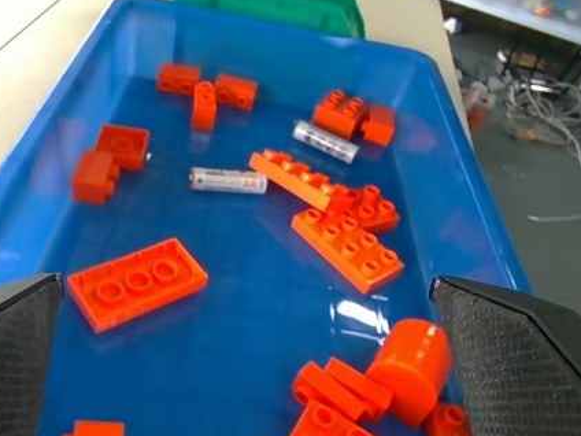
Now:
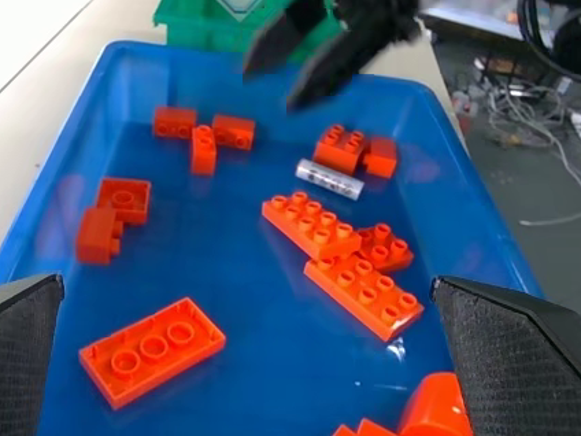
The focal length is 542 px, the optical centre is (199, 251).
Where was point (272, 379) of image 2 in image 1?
[249, 318]
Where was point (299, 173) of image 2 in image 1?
[296, 134]
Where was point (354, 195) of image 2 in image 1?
[348, 158]
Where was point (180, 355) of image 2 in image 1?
[163, 290]
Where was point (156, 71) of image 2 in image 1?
[163, 27]
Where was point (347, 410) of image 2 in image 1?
[317, 351]
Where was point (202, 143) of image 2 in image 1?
[203, 98]
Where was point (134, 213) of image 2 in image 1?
[131, 158]
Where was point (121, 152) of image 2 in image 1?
[124, 103]
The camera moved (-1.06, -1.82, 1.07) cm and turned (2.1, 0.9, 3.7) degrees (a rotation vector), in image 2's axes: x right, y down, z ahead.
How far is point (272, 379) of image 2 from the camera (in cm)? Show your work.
In image 1: (249, 318)
Lens distortion: small
Corrected for the turn = (249, 318) rotated by (-2.1, -0.9, -3.7) degrees = (246, 335)
Disparity in y = 335 − 379 = -44 px
Pixels from centre = 335 − 251 = 84 px
Depth = (focal length × move down − pixels from centre × move ahead) / disparity = (542 × (-1.82) − 84 × 1.07) / (-44) = (-986.44 − 89.88) / (-44) = -1076.32 / (-44) = 24.5 cm
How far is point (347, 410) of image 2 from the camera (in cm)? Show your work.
In image 1: (317, 351)
Lens distortion: small
Corrected for the turn = (317, 351) rotated by (-2.1, -0.9, -3.7) degrees = (316, 364)
Disparity in y = 364 − 410 = -46 px
Pixels from centre = 364 − 251 = 113 px
Depth = (focal length × move down − pixels from centre × move ahead) / disparity = (542 × (-1.82) − 113 × 1.07) / (-46) = (-986.44 − 120.91) / (-46) = -1107.35 / (-46) = 24.1 cm
